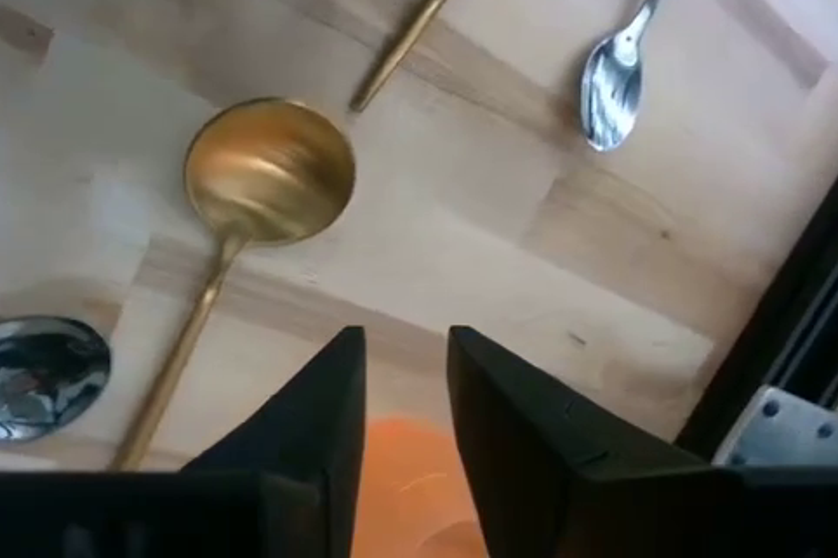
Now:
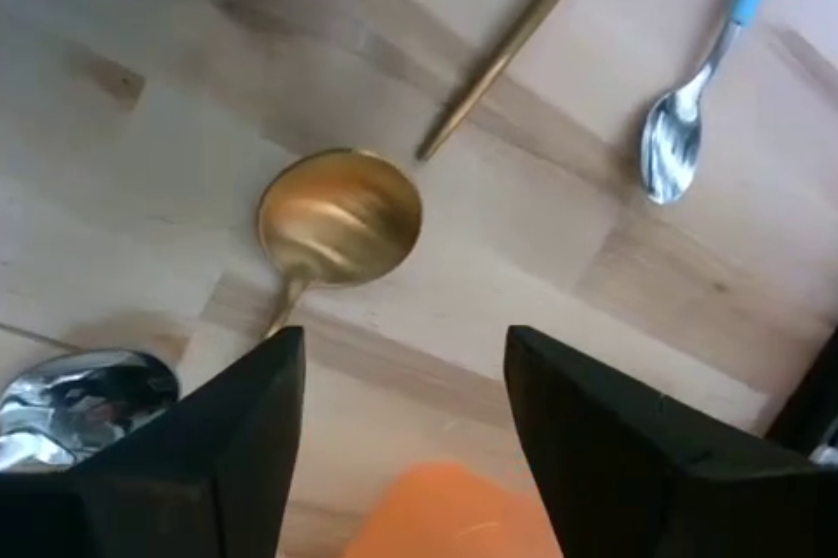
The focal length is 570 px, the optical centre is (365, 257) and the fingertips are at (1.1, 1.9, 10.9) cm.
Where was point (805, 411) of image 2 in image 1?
[747, 355]
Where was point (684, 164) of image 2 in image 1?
[624, 110]
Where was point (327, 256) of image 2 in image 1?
[260, 213]
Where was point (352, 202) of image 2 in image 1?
[281, 155]
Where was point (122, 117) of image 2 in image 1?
[31, 72]
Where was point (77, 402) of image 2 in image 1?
out of view
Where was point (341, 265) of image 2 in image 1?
[276, 222]
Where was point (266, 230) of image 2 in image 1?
[195, 187]
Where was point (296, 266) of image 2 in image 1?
[230, 225]
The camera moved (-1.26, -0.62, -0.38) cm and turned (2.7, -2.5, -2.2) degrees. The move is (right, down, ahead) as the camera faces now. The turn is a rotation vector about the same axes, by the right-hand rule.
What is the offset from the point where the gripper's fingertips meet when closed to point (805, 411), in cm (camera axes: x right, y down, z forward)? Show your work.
In image 1: (747, 355)
Lens distortion: small, but the point shifts too little to triangulate reliably
Estimated depth ~ 27.1 cm
Right of the camera ~ 21.3 cm
Down from the camera ~ 7.4 cm
From the fingertips = (right, down, depth) - fingertips = (21.3, 7.4, 27.1) - (1.1, 1.9, 10.9) = (20.2, 5.5, 16.2) cm
Is that point where the fingertips would close? no
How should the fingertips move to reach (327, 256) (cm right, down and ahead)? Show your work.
In image 1: (260, 213)
Lens distortion: small
With the camera's turn undone = (260, 213) rotated by (-2.7, 2.5, 2.2) degrees = (287, 237)
Parallax in x = 287 - 327 = -40 px
Pixels from centre = 287 - 365 = -78 px
Depth = (focal length * move right - pixels from centre * move ahead) / parallax = (570 * (-1.26) - (-78) * (-0.38)) / (-40) = (-718.2 - 29.64) / (-40) = -747.84 / (-40) = 18.7 cm
Right of the camera = (x - centre x) * depth / focal length = (327 - 365) * 18.7 / 570 = -1.2 cm
Down from the camera = (y - centre y) * depth / focal length = (256 - 257) * 18.7 / 570 = 0.0 cm
From the fingertips = (right, down, depth) - fingertips = (-1.2, 0.0, 18.7) - (1.1, 1.9, 10.9) = (-2.3, -1.9, 7.8) cm
Is that point where the fingertips would close? no
